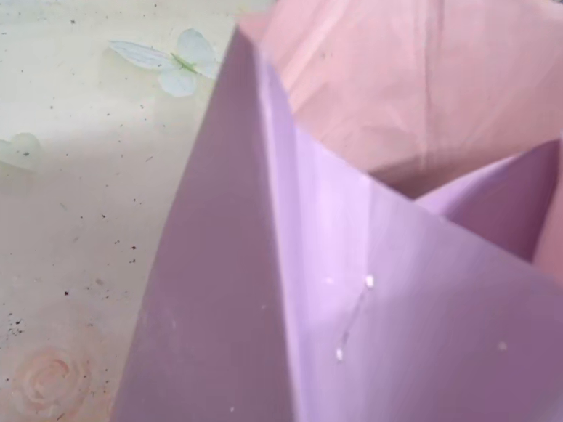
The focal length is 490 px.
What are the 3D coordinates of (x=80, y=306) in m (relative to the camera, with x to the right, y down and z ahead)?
(-0.112, 0.049, 0.257)

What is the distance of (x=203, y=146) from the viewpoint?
0.079m

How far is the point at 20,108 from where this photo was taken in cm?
34.2

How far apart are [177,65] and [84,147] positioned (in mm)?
146

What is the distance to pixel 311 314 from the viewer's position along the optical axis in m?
0.069

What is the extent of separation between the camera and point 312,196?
0.068m

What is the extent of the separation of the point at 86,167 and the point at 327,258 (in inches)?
11.64

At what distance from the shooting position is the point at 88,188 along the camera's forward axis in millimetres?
316

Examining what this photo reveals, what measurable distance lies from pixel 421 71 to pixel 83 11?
41.8cm

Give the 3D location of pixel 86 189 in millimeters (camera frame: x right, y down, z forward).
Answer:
(-129, -12, 315)

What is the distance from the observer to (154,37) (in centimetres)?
46.9

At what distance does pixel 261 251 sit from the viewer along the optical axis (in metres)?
0.071

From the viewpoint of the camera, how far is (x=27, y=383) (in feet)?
0.714

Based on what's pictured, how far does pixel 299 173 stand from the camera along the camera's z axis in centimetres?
6.8

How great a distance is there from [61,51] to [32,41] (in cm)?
2.3

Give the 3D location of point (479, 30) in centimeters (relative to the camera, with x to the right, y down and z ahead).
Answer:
(4.4, -3.7, 12.2)
